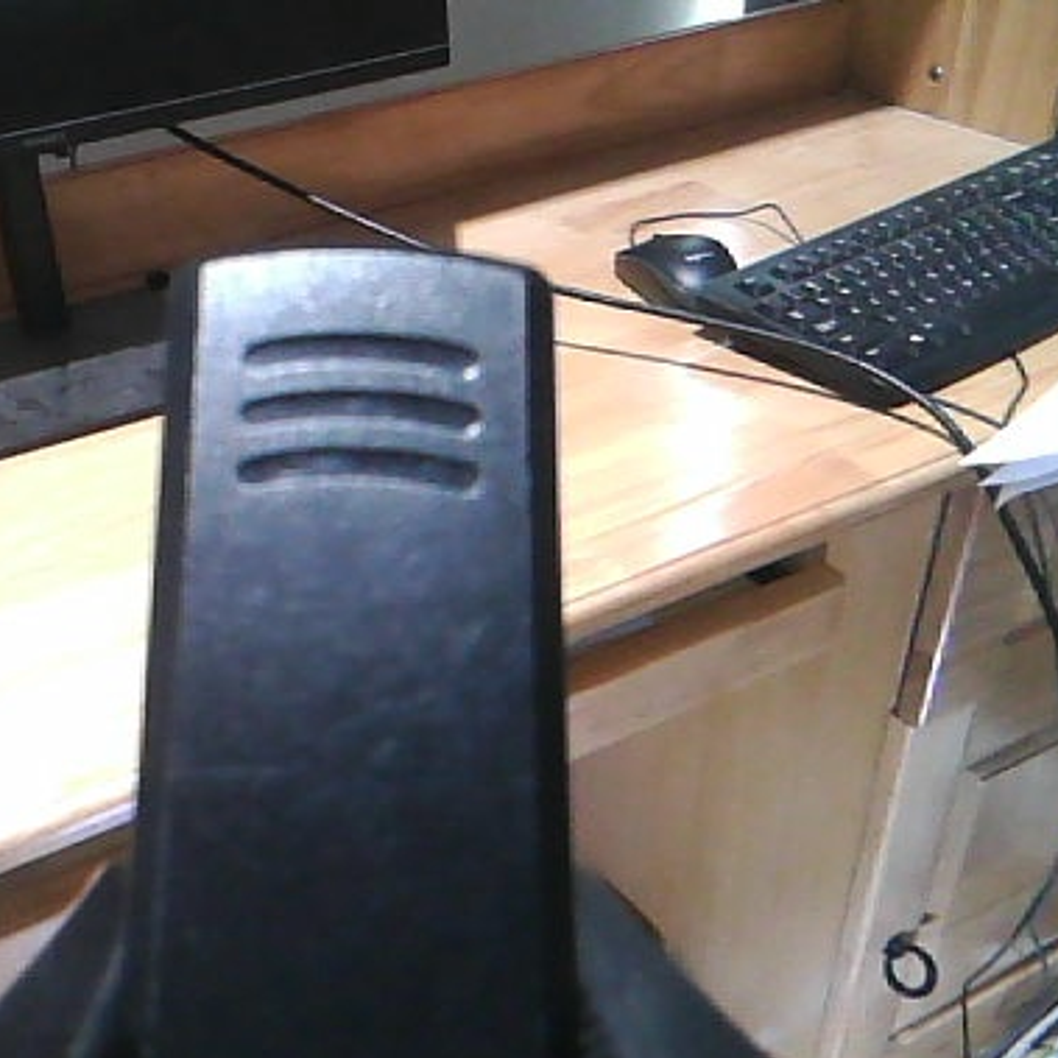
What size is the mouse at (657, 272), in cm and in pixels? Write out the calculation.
Real span ≈ 8.1 cm
Opposite edges: (615, 272), (729, 272)
Span in the image = 729 − 615 = 114 px
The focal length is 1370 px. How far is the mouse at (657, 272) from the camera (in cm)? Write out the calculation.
Distance = focal length × real span ÷ span in the image = 1370 × 8.1 ÷ 114 = 97.3 cm
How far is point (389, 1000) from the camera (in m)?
0.094
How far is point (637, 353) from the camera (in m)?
0.867
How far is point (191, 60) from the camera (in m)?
0.792
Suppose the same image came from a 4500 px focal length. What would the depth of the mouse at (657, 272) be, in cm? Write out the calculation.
Distance = focal length × real span ÷ span in the image = 4500 × 8.1 ÷ 114 = 319.7 cm
